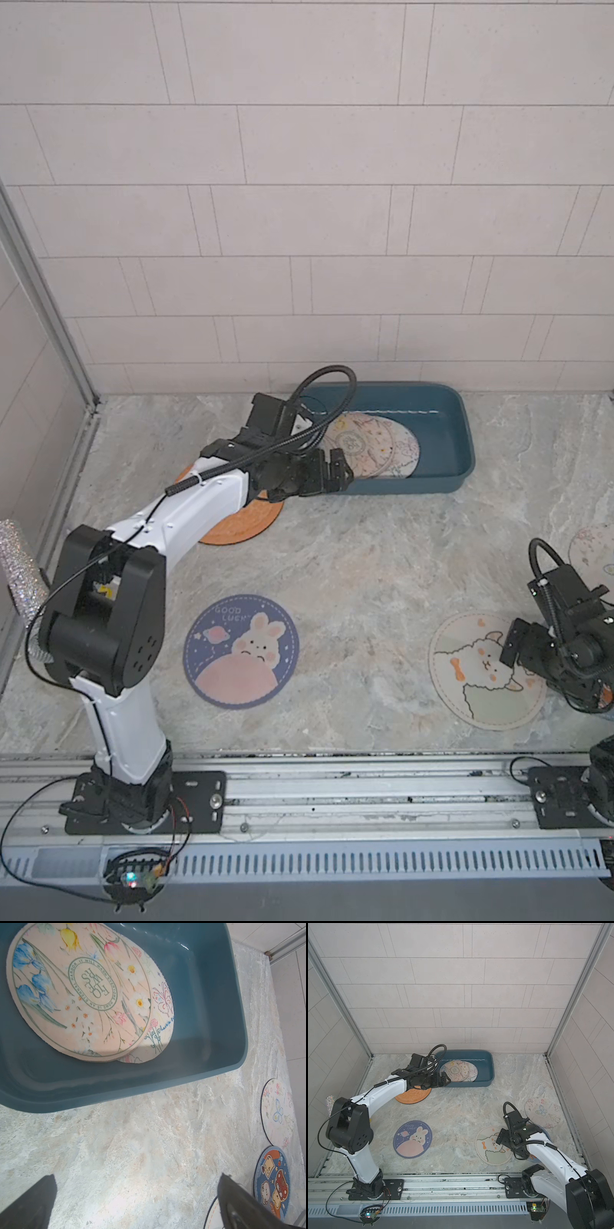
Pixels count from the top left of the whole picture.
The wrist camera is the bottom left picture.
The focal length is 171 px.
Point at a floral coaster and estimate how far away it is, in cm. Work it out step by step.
Location: (85, 992)
Edges: (11, 992), (152, 992)
Apparent size = 152 − 11 = 141 px
Actual size ≈ 17.5 cm
Distance = focal length × actual size / apparent size = 171 × 17.5 / 141 = 21.2 cm
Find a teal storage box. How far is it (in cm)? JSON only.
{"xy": [239, 1002], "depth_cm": 27.1}
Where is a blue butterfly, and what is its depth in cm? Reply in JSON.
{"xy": [276, 1113], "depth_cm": 44.9}
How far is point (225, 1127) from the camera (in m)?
0.341
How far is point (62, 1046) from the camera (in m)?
0.193
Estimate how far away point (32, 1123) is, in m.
0.182
